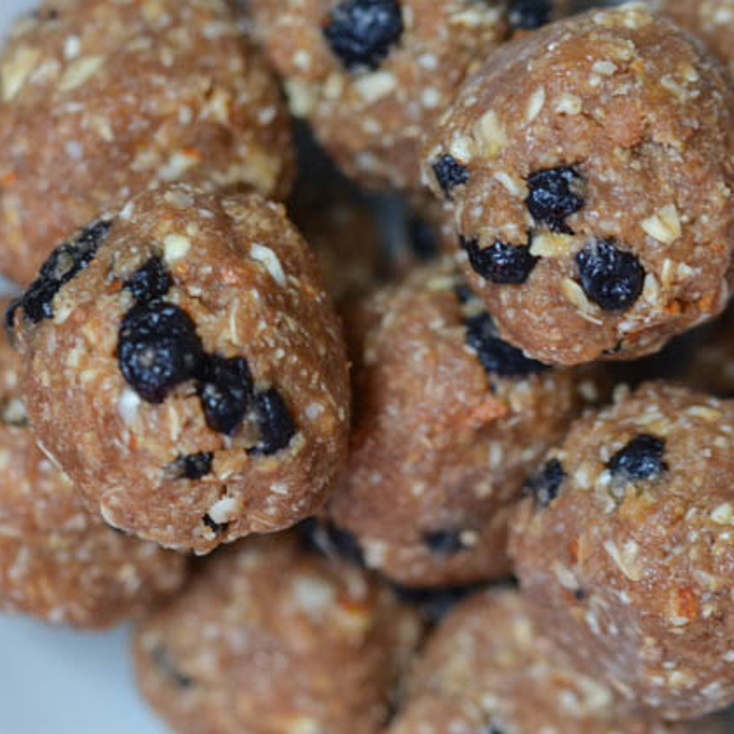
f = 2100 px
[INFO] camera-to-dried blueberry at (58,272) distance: 23.2 cm.
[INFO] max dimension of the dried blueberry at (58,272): 1.6 cm.
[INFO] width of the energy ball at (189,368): 3.4 cm.
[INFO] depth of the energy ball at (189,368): 22.1 cm.
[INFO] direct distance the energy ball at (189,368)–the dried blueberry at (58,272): 2.1 cm.
